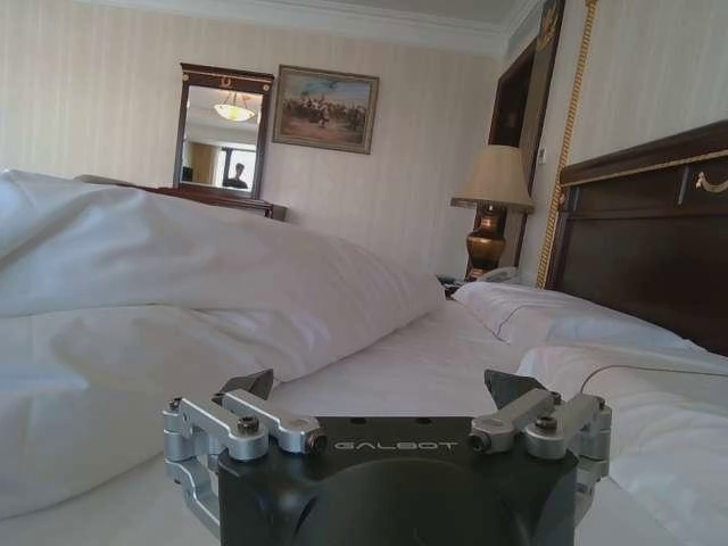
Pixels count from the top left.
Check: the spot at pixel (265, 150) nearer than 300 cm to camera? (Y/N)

N

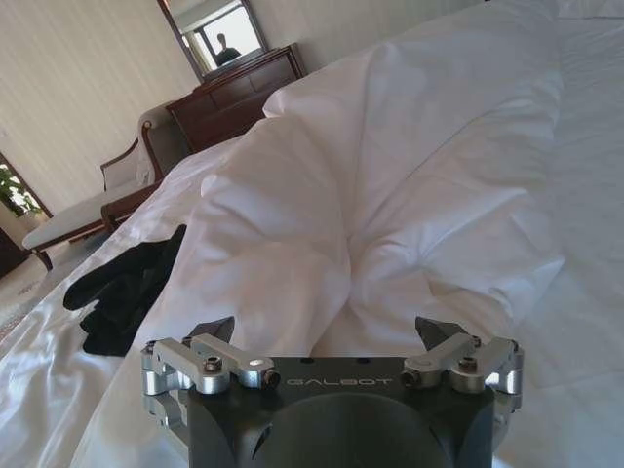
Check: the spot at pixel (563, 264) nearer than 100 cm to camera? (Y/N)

Y

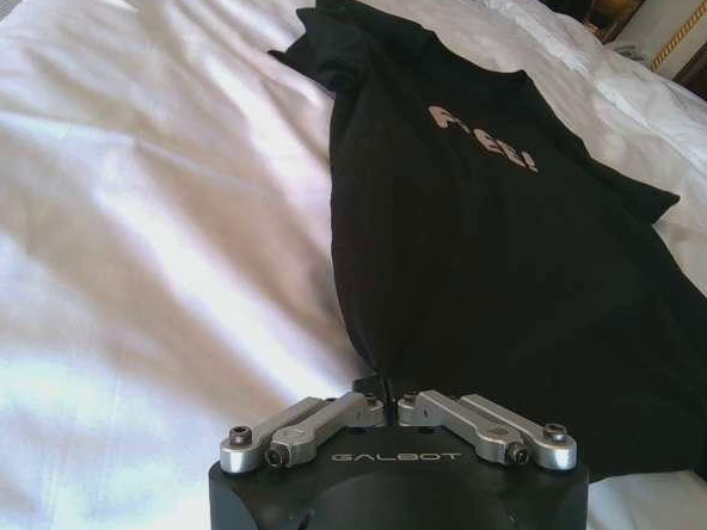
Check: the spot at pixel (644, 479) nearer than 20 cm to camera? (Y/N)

N

